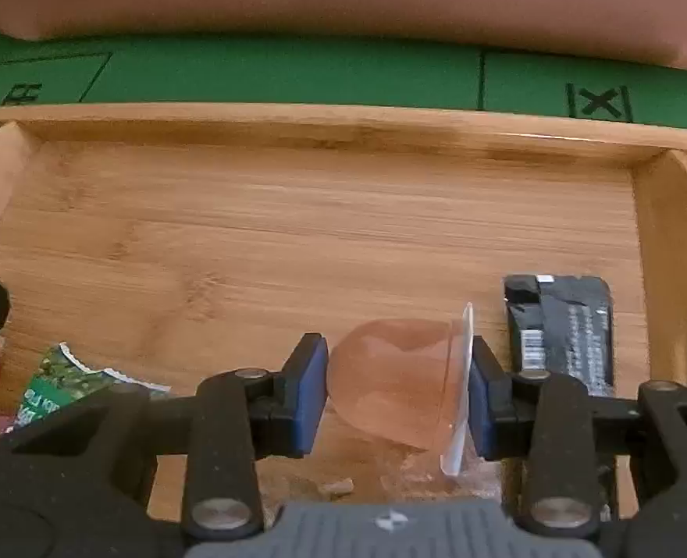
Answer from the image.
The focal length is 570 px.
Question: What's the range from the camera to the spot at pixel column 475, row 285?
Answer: Approx. 20.5 cm.

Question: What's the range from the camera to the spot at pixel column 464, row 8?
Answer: Approx. 26.9 cm.

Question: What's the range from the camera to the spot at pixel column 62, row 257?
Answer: Approx. 24.0 cm.

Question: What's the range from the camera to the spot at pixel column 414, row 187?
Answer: Approx. 22.9 cm.

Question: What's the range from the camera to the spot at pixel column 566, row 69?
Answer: Approx. 26.8 cm.

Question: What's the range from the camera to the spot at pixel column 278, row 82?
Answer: Approx. 29.3 cm.

